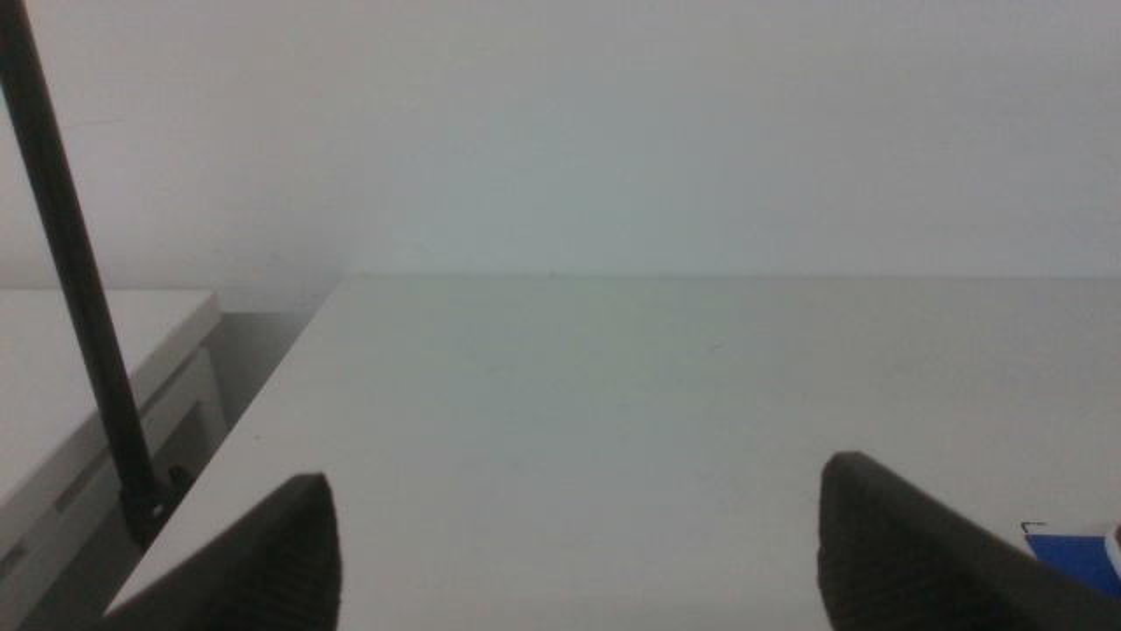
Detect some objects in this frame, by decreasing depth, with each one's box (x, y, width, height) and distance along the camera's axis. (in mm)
1. white side table: [0, 291, 228, 336], 430 mm
2. white side table: [117, 279, 1004, 352], 420 mm
3. black metal pole: [0, 0, 159, 498], 372 mm

